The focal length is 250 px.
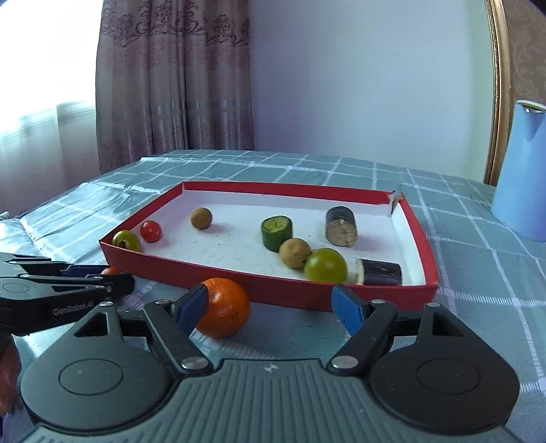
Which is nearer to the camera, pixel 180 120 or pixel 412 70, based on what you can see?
pixel 412 70

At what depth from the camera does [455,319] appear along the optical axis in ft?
0.23

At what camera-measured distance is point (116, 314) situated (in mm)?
75

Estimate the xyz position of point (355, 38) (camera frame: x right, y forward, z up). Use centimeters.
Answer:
(38.3, 87.5, 85.9)

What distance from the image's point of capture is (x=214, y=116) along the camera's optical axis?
126.3 cm

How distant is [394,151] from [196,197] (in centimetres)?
96.1

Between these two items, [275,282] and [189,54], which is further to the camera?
[189,54]

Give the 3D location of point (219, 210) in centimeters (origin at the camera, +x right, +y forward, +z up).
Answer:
(-7.3, 35.9, 2.5)

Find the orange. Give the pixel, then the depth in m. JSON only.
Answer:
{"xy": [225, 307], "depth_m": 0.160}

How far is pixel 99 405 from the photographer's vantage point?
0.04m

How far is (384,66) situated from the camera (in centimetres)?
86.5

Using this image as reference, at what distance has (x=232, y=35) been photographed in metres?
1.11

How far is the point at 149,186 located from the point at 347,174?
41.2 cm

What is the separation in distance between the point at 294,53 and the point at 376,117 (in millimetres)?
533

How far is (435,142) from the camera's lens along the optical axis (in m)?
0.87

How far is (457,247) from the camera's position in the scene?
0.26 metres

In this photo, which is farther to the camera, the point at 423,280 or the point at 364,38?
the point at 364,38

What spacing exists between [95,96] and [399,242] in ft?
3.44
